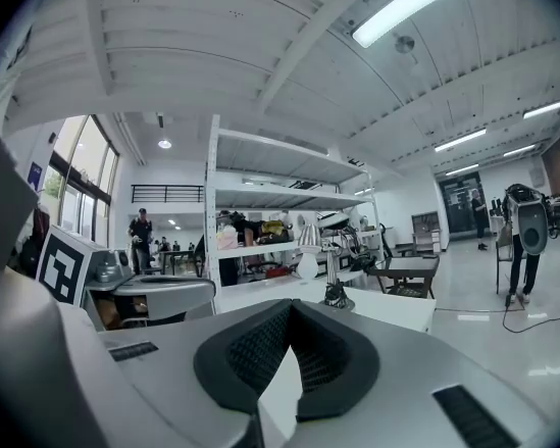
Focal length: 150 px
Relative to the lamp seen at column 309, row 249, pixel column 222, row 99 is further back by 118 cm.
The camera sees pixel column 417, row 264 at a depth of 110 cm.
Looking through the camera, pixel column 346, row 123 is about 220 cm away.
Weighing pixel column 429, row 228 against pixel column 349, row 146 for camera distance, the nearer is pixel column 349, row 146.
From the viewpoint of this photo, pixel column 290, row 129 is 200 cm away.
The range from the camera to pixel column 409, row 163 is 317 cm.
